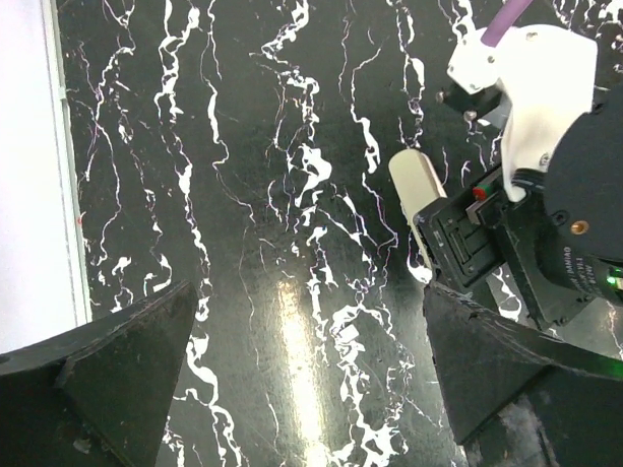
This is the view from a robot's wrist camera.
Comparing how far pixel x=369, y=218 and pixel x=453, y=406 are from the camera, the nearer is pixel x=453, y=406.
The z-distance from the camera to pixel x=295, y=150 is 37.3 centimetres.
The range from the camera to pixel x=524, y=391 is 7.9 centimetres.
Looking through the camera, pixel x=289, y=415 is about 35.7 centimetres away.
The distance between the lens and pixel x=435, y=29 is 36.9 centimetres.
